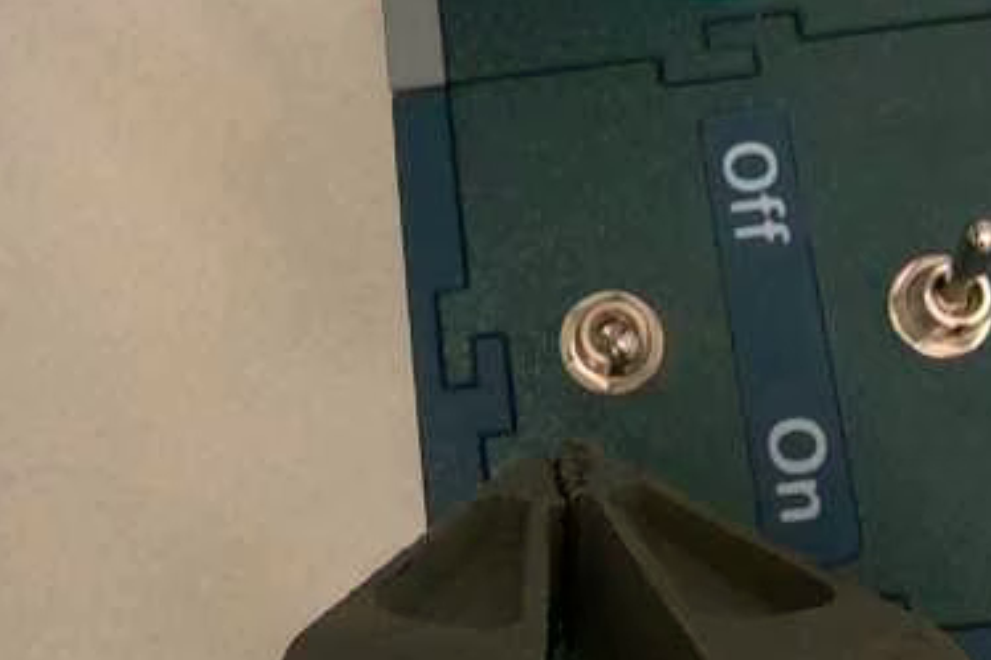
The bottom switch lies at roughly 19 centimeters from the camera.
